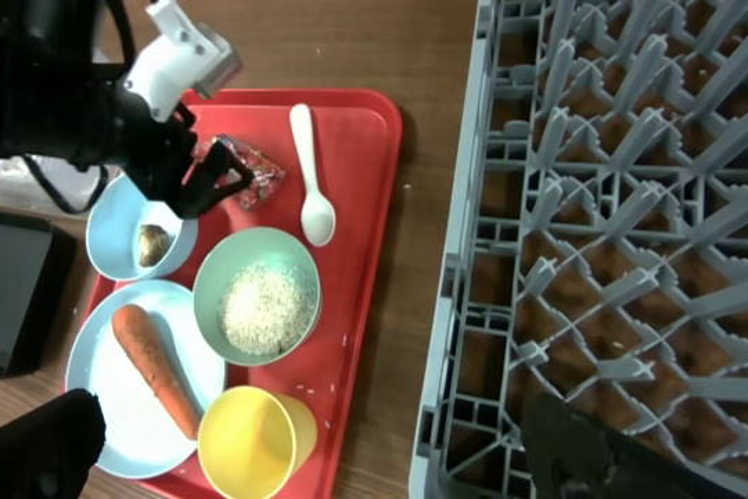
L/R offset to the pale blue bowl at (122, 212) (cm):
19.7 left
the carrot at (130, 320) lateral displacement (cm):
17.2 left
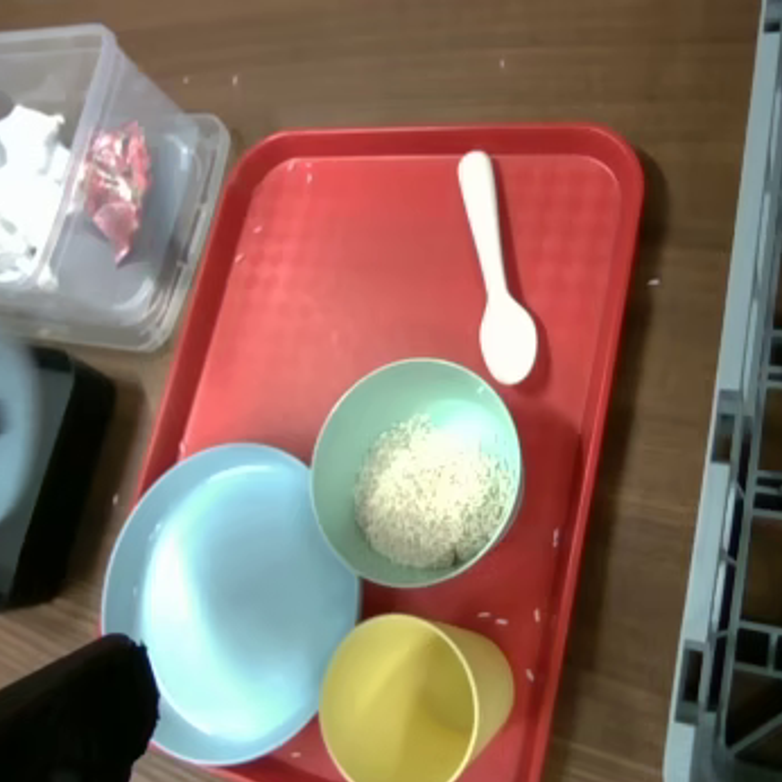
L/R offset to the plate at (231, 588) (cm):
16.1 left
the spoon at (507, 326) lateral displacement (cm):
0.6 right
